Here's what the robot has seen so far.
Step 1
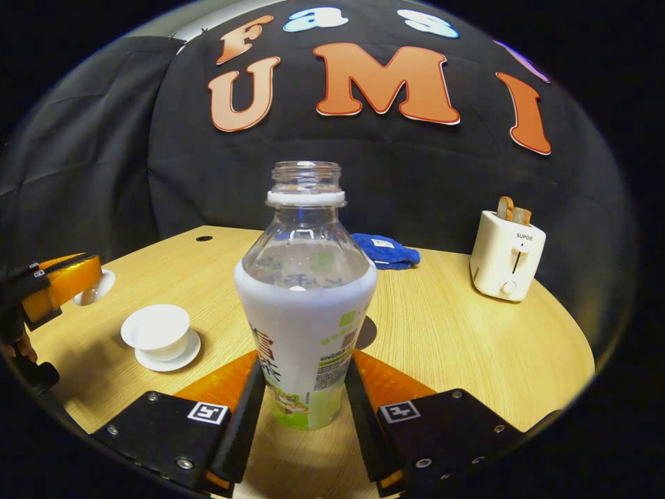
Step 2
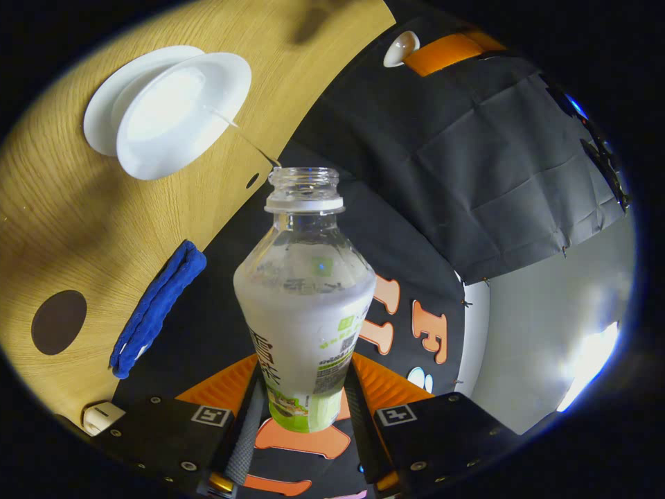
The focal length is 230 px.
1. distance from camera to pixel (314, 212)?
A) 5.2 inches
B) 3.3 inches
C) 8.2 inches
B
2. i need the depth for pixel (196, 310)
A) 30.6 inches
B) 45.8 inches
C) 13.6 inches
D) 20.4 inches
D
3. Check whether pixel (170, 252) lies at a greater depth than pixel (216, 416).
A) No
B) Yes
B
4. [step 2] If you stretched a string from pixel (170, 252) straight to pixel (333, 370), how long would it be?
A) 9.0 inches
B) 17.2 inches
B
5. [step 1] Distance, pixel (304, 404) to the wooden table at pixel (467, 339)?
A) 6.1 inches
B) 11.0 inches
B
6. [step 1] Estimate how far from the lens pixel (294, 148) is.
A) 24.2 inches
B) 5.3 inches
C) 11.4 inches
A
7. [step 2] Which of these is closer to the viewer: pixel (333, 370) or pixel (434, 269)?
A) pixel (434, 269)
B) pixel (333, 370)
B
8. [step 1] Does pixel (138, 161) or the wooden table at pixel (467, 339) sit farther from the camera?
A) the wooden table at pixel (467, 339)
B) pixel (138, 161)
B
